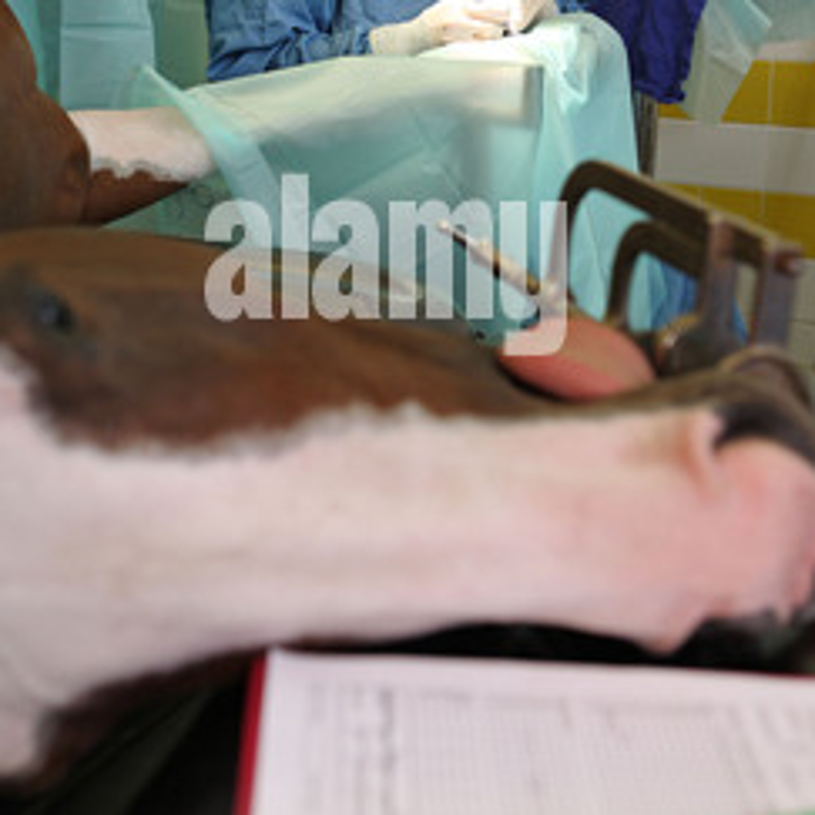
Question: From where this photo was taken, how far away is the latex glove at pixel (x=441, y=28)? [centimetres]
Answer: The latex glove at pixel (x=441, y=28) sits about 337.1 cm away.

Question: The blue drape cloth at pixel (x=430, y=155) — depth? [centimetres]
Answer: Around 283.0 cm.

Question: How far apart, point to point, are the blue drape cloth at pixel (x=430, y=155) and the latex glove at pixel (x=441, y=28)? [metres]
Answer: I get 0.608 m.

